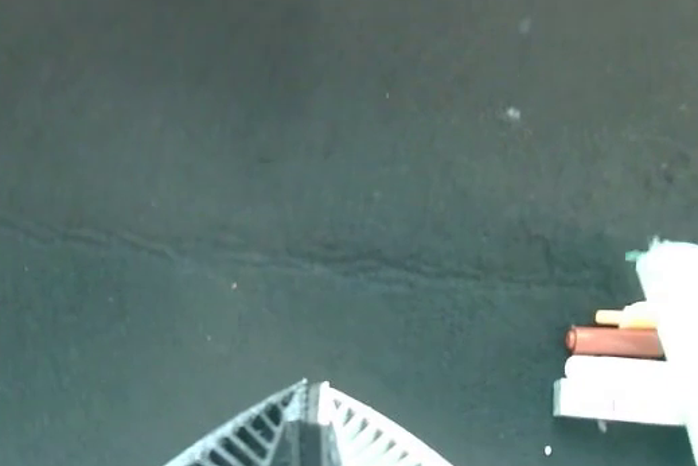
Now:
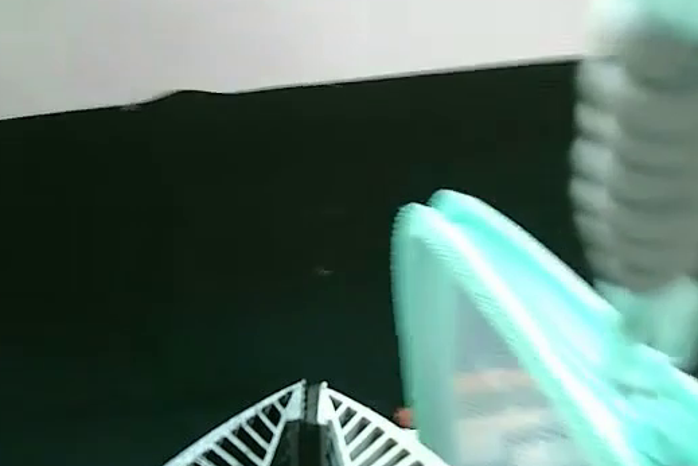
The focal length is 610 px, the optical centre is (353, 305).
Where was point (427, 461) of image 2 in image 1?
on the gripper
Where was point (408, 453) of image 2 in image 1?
on the gripper
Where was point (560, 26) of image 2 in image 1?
out of view
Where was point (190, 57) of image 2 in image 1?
out of view
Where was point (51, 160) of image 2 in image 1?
out of view
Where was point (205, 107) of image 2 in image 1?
out of view
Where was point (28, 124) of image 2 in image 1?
out of view
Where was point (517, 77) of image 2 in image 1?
out of view
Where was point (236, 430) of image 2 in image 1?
on the gripper
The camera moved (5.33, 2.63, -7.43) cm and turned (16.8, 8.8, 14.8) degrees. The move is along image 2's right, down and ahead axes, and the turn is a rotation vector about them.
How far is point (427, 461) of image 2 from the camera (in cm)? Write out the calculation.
Same point in image 1: it moves with the camera, so can't triangulate
Depth ≈ 10.5 cm
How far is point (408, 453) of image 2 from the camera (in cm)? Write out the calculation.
Same point in image 1: it moves with the camera, so can't triangulate
Depth ≈ 10.9 cm
